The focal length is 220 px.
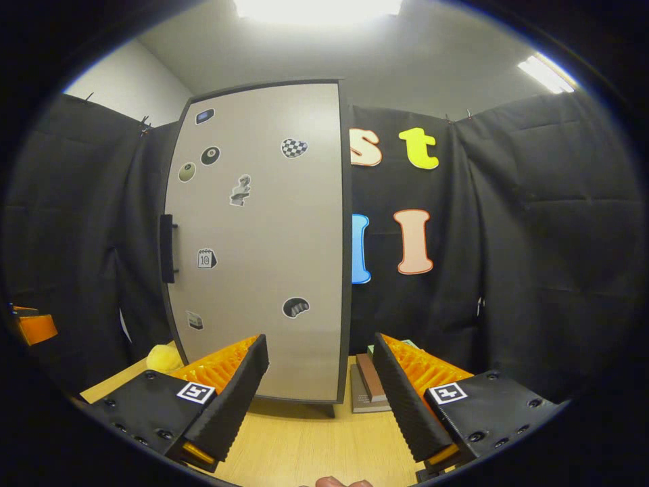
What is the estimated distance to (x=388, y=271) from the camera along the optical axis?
1065 millimetres

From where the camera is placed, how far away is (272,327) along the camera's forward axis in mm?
354

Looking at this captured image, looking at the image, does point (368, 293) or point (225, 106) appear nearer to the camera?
point (225, 106)

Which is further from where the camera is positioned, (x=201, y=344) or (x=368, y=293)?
(x=368, y=293)

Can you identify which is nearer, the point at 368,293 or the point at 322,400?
the point at 322,400

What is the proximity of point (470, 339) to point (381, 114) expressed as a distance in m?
1.40

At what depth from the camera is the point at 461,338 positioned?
2.257 feet

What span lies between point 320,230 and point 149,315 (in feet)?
3.47

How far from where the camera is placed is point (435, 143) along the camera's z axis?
94.7cm

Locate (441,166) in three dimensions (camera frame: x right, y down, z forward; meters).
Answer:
(0.588, -0.446, 0.916)

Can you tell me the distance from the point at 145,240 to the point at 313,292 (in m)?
0.96

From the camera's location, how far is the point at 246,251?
35.1 cm

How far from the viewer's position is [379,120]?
1.06 metres

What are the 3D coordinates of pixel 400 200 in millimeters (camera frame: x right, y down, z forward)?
(398, -256, 1064)

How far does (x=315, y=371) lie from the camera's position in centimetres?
35.5

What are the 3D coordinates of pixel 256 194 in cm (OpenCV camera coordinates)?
(-11.5, -9.5, 34.7)

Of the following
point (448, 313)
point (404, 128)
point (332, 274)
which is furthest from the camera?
point (404, 128)

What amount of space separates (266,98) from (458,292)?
977 millimetres

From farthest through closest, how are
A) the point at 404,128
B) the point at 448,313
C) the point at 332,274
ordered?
the point at 404,128, the point at 448,313, the point at 332,274

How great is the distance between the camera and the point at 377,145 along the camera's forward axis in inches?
42.13

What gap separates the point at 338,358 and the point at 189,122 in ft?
2.15

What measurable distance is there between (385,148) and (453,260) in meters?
0.76

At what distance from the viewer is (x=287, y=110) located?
34.0 centimetres
